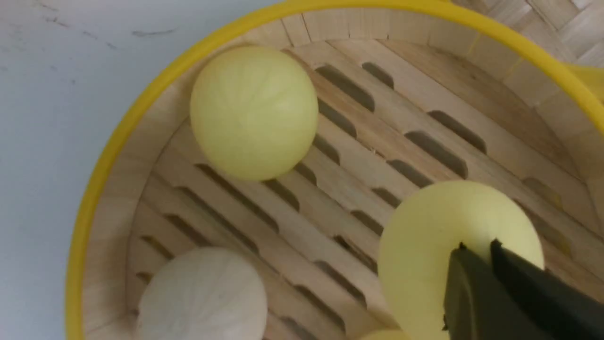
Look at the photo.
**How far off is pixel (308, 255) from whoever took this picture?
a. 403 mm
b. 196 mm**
b. 196 mm

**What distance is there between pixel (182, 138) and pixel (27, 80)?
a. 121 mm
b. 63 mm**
a. 121 mm

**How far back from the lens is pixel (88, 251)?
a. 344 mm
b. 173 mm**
b. 173 mm

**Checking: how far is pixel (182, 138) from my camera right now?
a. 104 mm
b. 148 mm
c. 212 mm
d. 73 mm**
c. 212 mm

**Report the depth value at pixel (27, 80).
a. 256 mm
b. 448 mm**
a. 256 mm

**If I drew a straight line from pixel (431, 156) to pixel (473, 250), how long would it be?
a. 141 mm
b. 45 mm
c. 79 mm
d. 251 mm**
c. 79 mm

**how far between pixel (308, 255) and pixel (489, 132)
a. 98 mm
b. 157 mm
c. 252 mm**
a. 98 mm

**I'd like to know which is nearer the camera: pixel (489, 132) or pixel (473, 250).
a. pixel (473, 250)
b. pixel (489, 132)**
a. pixel (473, 250)

